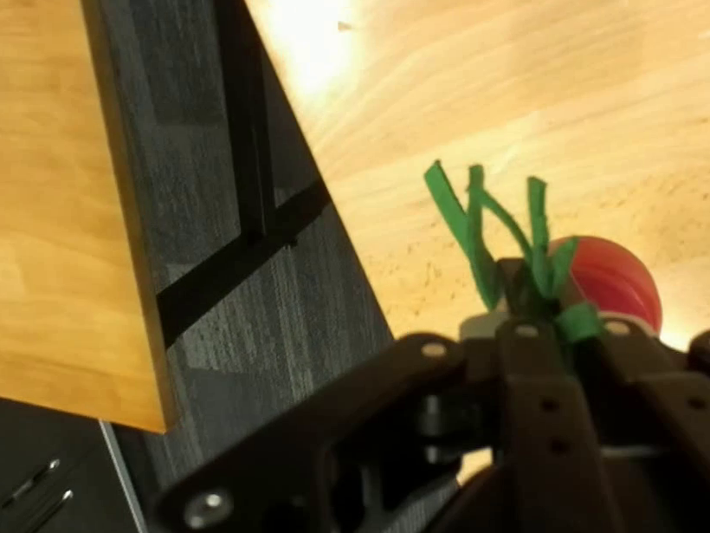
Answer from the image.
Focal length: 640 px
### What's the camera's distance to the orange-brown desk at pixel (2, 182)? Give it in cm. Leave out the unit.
69.7

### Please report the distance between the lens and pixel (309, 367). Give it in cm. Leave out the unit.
168.8

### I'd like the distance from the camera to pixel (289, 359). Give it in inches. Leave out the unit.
67.2

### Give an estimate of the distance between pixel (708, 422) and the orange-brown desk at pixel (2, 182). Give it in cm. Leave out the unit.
74.1

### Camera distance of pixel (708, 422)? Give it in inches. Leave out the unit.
3.4

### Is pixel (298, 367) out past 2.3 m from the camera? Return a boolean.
False

